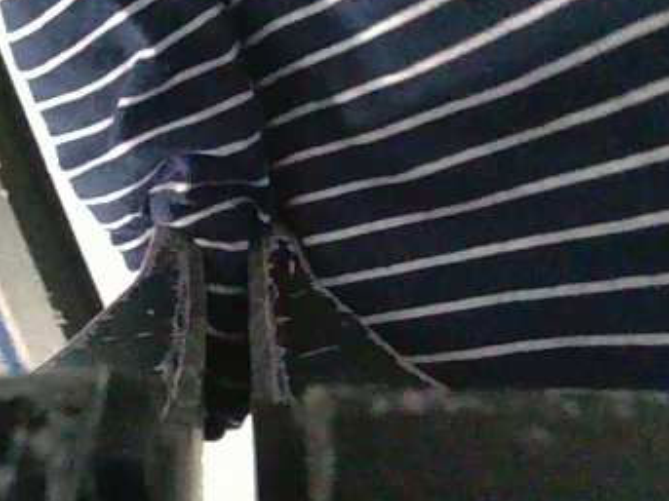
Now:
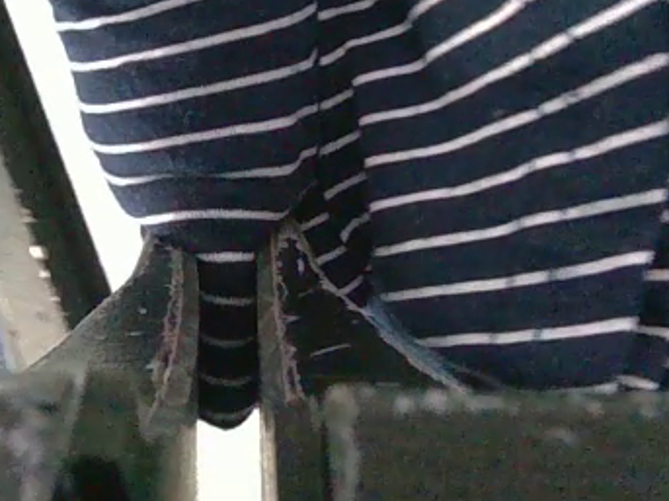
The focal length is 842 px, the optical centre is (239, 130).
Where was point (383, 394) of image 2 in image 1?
on the gripper
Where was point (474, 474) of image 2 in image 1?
on the gripper
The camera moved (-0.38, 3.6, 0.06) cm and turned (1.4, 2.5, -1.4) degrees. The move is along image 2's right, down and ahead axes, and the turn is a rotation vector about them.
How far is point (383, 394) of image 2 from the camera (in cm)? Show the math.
Same point in image 1: it moves with the camera, so can't triangulate
Depth ≈ 3.5 cm
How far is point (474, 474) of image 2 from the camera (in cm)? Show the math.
Same point in image 1: it moves with the camera, so can't triangulate
Depth ≈ 3.2 cm
